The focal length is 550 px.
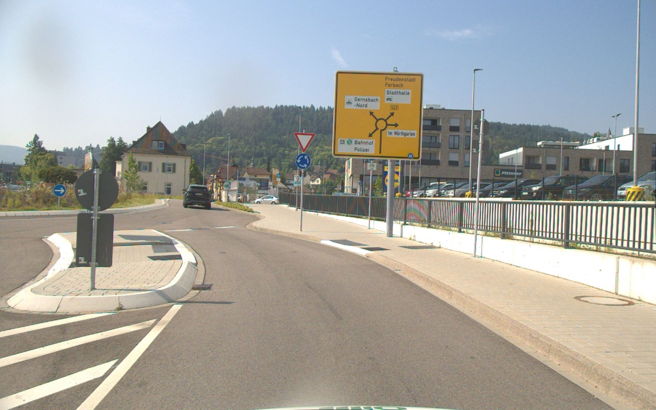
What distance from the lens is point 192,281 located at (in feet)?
31.3

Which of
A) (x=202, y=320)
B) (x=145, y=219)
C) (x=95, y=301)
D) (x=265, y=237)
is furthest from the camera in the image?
(x=145, y=219)

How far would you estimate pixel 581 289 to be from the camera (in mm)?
8698

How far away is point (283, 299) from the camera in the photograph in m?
8.01

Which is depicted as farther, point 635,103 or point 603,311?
point 635,103

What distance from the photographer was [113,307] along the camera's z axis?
24.0 feet

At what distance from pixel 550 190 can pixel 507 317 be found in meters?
21.8

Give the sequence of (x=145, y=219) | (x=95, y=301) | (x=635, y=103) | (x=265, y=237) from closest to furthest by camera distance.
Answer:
(x=95, y=301) < (x=265, y=237) < (x=635, y=103) < (x=145, y=219)

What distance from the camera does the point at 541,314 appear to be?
6657 millimetres

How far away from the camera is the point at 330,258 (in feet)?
43.2

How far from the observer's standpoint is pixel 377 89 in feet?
63.5

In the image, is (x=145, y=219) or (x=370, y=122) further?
(x=145, y=219)

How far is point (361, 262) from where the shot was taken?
1230 centimetres

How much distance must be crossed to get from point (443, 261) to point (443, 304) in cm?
400

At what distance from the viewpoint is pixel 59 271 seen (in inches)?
388

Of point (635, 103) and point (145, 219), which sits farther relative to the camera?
point (145, 219)

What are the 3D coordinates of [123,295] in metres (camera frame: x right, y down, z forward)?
(-2.86, 1.22, 7.52)

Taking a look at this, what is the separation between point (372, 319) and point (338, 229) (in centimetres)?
1458

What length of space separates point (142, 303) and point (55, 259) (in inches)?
241

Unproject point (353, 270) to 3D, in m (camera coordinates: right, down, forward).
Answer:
(0.40, 1.32, 11.11)

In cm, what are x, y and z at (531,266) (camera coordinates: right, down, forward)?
(397, 124, 1108)

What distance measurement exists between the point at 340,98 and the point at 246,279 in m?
10.9

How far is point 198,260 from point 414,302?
6181 millimetres
